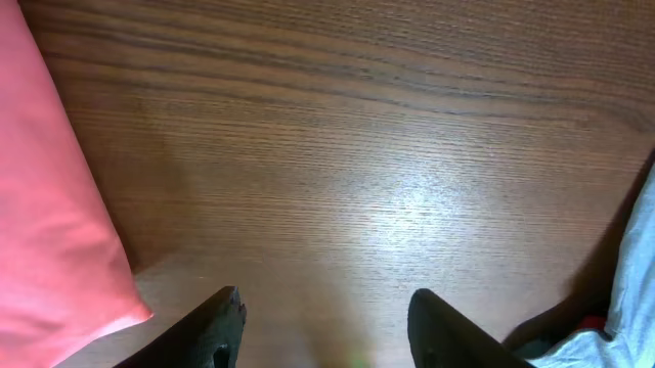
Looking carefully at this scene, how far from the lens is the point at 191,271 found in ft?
0.754

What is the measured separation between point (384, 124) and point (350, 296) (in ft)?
0.471

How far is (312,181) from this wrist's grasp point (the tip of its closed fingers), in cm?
11.5

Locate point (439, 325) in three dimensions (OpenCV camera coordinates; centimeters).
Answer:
(2.6, 3.2, 7.4)

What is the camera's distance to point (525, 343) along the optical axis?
327 millimetres

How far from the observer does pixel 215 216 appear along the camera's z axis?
209mm

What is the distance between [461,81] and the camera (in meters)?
0.182

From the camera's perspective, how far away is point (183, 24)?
154 millimetres

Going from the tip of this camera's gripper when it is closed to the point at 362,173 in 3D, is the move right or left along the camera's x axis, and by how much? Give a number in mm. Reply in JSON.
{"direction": "right", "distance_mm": 24}

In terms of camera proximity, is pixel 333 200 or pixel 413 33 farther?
pixel 333 200

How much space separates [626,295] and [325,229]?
252 mm

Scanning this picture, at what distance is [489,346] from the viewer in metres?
0.061

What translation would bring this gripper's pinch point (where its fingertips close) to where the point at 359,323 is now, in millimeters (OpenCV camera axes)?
(30, 84, 185)

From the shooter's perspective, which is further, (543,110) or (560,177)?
(560,177)

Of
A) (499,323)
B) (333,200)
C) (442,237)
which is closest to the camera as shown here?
(333,200)

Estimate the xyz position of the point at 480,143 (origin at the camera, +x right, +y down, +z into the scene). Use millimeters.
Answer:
(96, -24, 203)

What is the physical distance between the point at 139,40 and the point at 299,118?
0.084 m

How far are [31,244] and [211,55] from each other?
0.389 feet

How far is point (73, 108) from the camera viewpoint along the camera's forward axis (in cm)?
16.7

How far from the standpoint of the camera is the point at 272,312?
26.1 cm

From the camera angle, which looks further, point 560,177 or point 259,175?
point 560,177

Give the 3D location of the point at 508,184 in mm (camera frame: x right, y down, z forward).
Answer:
(123, 1, 222)

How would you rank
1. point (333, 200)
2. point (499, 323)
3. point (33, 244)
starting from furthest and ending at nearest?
point (499, 323) → point (333, 200) → point (33, 244)

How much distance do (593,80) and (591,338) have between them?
0.753 feet

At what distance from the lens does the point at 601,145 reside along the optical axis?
0.214 metres

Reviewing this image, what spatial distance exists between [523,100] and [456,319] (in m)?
0.168

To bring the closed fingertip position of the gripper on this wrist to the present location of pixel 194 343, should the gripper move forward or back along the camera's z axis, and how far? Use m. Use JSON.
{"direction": "back", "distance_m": 0.030}
